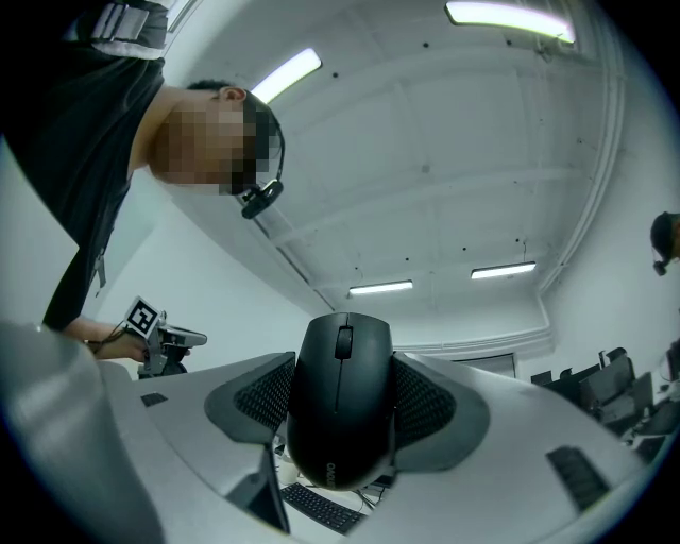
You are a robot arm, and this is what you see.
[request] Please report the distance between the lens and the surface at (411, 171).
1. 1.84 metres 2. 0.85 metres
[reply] 1. 1.84 metres
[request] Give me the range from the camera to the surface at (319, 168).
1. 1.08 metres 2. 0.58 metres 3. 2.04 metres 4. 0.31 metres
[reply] 3. 2.04 metres
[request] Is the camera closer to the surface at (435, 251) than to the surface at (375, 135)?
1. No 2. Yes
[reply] 1. No
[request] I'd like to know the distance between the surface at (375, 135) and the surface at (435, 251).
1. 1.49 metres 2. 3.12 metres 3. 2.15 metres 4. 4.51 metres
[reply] 3. 2.15 metres
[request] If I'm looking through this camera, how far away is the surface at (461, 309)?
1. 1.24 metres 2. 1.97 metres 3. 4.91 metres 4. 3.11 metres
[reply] 4. 3.11 metres
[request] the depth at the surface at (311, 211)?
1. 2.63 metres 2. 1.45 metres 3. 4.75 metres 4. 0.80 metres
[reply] 1. 2.63 metres
